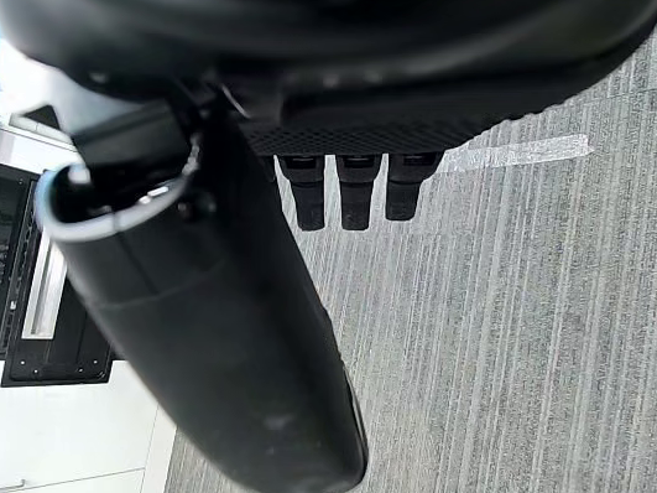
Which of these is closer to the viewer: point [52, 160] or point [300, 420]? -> Point [300, 420] sits closer.
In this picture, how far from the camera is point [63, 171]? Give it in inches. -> Point [63, 171] sits about 2.0 inches away.
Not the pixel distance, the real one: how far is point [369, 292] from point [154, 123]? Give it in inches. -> ~35.9 inches
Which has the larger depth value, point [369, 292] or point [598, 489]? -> Looks like point [369, 292].
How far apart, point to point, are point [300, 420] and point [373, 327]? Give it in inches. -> Best guess: 34.3 inches.
